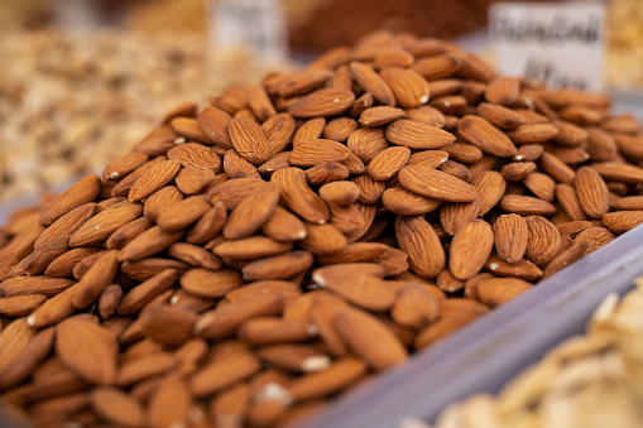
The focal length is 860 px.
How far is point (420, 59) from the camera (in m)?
0.313
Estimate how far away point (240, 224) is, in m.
0.235
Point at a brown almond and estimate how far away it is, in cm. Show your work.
Location: (355, 285)
Edge pixels: (316, 269), (393, 301)
Apparent size = sqrt((393 - 316)^2 + (301 - 269)^2) = 83 px
Physical size ≈ 2.2 cm
Depth = focal length * physical size / apparent size = 860 * 2.2 / 83 = 22.8 cm
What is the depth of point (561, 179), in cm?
28.2
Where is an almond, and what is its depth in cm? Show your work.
Location: (436, 184)
Edge pixels: (399, 173), (478, 196)
Apparent size = sqrt((478 - 399)^2 + (196 - 173)^2) = 82 px
Physical size ≈ 2.4 cm
Depth = focal length * physical size / apparent size = 860 * 2.4 / 82 = 25.2 cm
